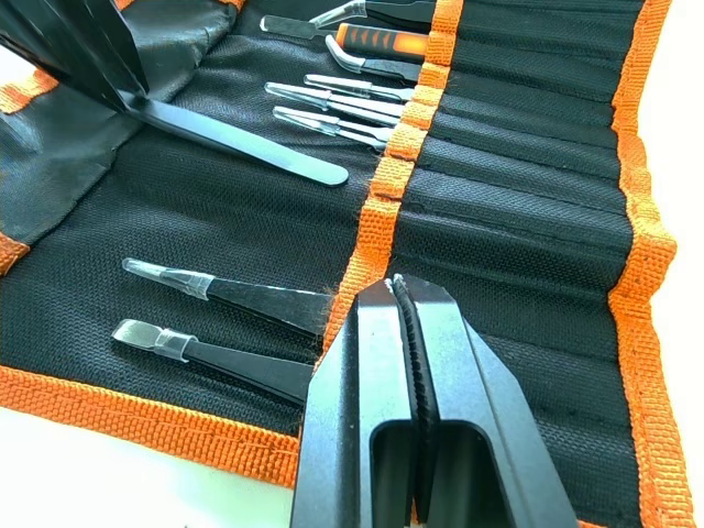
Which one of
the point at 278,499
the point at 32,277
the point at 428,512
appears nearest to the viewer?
the point at 428,512

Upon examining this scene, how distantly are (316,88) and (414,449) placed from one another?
13.6 centimetres

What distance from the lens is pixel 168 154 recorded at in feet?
0.44

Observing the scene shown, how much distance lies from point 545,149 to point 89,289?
0.475 feet

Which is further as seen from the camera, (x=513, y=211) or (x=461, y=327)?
(x=513, y=211)

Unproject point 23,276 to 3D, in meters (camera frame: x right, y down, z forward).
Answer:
(-0.089, 0.004, 0.116)

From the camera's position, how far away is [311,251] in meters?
0.12

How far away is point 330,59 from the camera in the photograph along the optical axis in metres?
0.17

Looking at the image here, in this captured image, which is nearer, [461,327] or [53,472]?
[461,327]

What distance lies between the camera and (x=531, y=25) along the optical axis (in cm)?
16.2

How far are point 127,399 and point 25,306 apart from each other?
0.135 feet

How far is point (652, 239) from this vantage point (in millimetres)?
109

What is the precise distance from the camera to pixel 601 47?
159 mm

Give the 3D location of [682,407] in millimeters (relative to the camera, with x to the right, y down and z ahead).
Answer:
(76, 34, 98)

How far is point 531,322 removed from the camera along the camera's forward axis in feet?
0.37

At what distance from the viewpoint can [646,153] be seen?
0.453ft

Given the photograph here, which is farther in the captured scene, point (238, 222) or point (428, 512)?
point (238, 222)

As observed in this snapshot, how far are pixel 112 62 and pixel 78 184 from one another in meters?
0.04

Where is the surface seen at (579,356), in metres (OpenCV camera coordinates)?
(0.056, 0.023, 0.104)

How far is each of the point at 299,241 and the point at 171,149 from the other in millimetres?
51

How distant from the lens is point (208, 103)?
0.15m

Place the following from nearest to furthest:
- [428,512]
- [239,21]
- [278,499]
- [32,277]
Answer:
[428,512] < [278,499] < [32,277] < [239,21]

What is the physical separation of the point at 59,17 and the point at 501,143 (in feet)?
0.46
